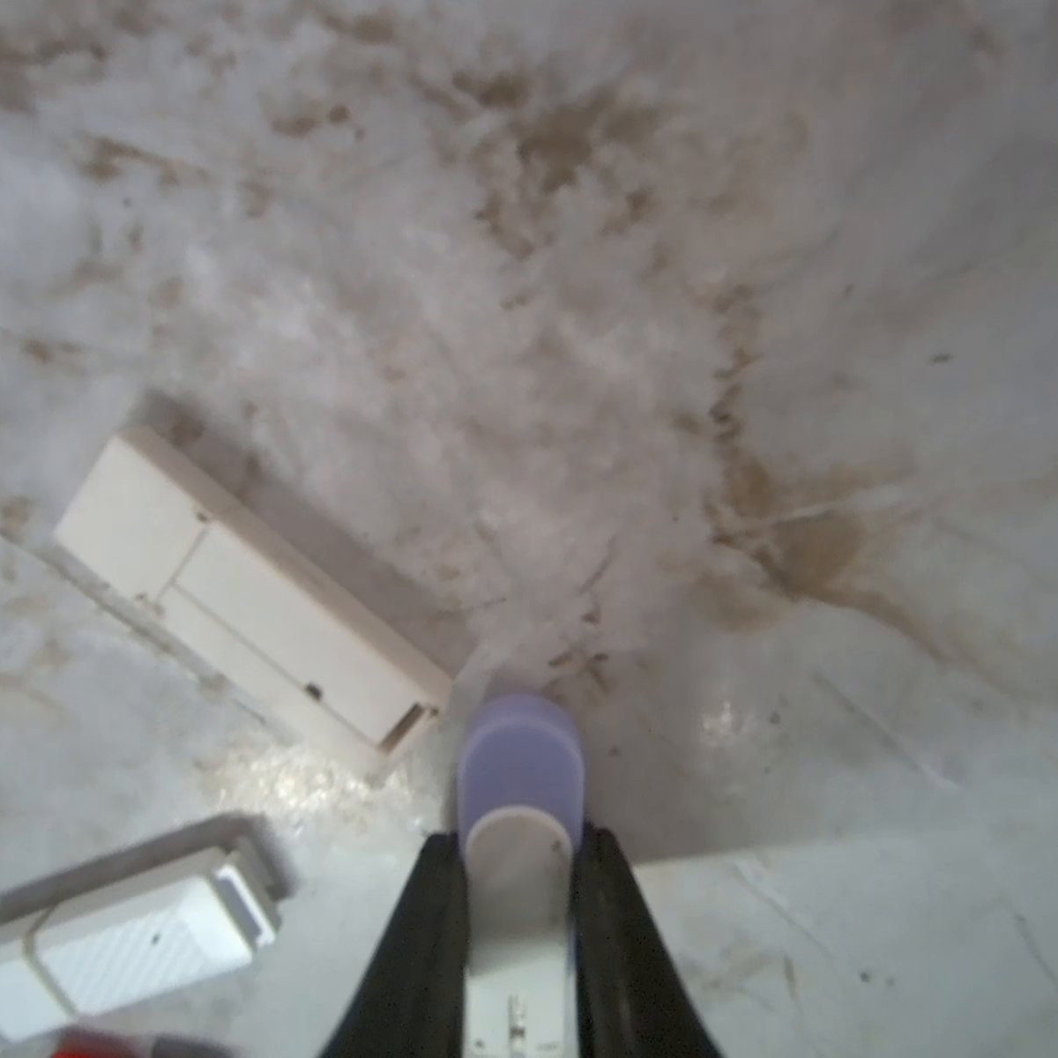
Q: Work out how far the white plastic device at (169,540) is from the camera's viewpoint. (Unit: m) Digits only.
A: 0.080
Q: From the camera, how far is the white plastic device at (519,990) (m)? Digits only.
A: 0.085
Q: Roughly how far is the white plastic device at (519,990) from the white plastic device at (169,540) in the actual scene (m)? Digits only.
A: 0.077
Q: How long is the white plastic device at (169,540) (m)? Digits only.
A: 0.055
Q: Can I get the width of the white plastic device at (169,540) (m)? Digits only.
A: 0.019
